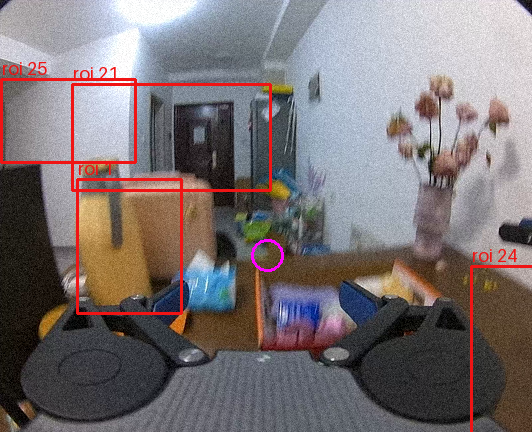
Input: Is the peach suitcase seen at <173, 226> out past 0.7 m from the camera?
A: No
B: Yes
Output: A: No
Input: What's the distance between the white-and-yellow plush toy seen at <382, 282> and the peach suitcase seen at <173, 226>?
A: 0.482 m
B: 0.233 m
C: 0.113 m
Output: A: 0.482 m
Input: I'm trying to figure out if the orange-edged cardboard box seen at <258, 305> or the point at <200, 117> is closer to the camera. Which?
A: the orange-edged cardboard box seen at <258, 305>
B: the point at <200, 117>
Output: A: the orange-edged cardboard box seen at <258, 305>
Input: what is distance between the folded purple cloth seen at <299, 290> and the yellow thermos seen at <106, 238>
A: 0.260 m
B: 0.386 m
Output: B: 0.386 m
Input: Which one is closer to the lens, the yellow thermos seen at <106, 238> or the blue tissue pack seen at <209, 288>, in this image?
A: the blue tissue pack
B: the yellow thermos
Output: B: the yellow thermos
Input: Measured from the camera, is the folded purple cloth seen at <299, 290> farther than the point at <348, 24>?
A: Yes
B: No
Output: B: No
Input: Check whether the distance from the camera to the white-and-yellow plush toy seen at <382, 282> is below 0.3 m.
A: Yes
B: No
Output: B: No
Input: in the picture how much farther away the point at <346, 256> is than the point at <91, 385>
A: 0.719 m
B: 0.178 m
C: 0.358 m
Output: A: 0.719 m
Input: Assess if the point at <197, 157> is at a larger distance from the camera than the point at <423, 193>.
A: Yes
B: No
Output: A: Yes
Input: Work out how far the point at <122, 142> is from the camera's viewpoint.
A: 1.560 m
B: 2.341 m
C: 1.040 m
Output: B: 2.341 m
